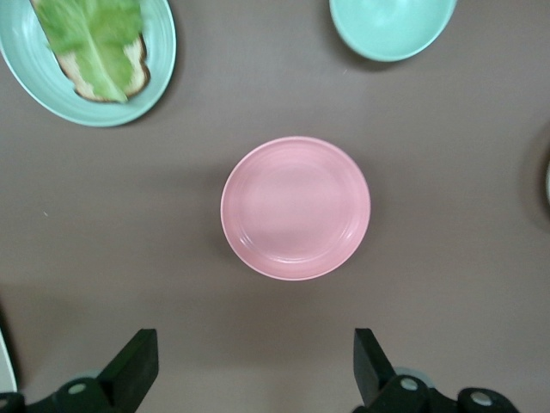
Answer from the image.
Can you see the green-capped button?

Nope

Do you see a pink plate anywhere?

Yep

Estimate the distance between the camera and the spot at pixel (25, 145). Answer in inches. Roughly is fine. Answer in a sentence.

The spot at pixel (25, 145) has a depth from the camera of 17 inches.

